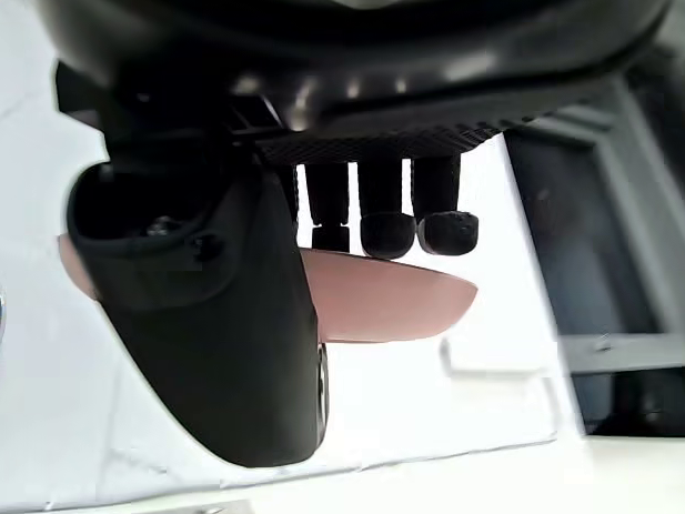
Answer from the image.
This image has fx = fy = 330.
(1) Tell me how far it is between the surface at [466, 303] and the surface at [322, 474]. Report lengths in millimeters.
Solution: about 525 mm
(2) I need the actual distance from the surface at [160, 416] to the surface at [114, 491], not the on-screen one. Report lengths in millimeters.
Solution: about 101 mm
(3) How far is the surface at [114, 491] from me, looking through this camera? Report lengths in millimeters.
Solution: about 457 mm
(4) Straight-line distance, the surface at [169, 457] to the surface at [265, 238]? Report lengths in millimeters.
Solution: about 577 mm
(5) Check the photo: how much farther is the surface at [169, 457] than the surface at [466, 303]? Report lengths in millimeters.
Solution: about 370 mm
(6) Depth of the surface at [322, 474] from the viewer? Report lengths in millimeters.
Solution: about 528 mm
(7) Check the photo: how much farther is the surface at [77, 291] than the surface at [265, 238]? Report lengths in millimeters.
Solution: about 472 mm
